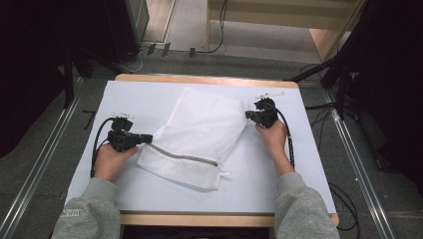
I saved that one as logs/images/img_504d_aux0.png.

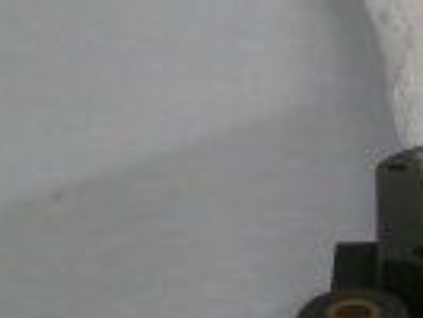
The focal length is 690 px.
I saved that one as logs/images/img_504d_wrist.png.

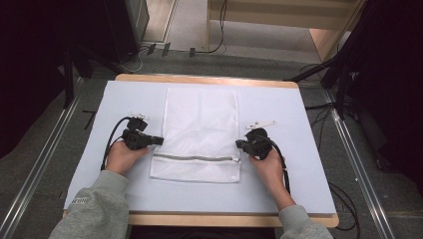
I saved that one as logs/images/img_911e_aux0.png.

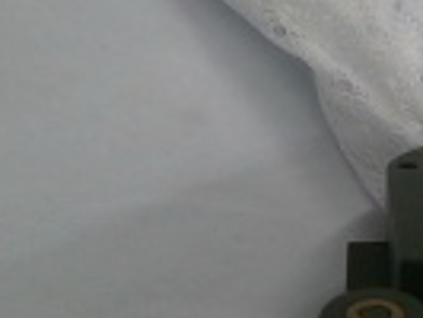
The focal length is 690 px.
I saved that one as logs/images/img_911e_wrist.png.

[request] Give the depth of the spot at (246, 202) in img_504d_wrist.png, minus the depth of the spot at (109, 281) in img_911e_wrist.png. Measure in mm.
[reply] 32mm
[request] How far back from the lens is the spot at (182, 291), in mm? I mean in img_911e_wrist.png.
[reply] around 111mm
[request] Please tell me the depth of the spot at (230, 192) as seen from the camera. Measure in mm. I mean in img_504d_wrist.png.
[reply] around 142mm
